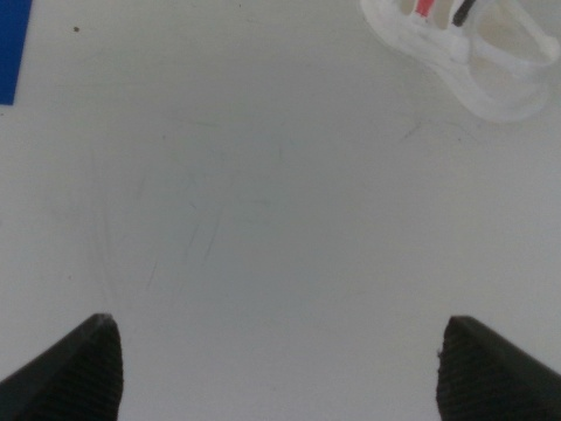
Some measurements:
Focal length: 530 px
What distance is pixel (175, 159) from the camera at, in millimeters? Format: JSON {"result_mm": 307}
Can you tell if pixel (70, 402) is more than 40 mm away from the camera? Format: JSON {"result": true}
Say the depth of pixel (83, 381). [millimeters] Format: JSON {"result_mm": 94}
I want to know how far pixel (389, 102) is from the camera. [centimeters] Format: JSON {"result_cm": 31.8}
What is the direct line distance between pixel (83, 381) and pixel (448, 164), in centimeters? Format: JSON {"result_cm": 26.1}
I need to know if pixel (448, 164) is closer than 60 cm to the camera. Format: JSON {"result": true}
